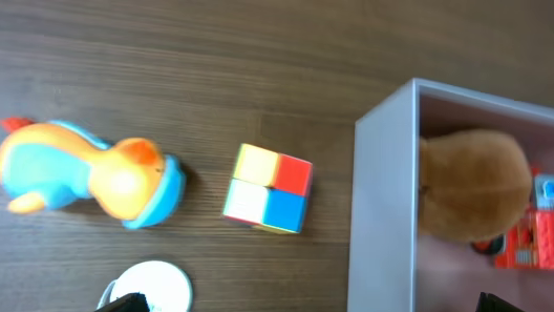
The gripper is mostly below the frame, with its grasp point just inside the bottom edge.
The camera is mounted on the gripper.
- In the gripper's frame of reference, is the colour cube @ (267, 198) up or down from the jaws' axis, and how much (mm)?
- 31 millimeters down.
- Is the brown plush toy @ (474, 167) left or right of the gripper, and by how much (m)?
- 0.115 meters to the right.
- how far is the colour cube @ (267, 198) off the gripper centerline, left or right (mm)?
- 29 millimeters to the left.
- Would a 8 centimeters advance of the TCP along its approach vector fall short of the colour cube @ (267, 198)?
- Yes.
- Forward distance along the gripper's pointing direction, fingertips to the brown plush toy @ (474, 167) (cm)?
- 15.2 centimeters.
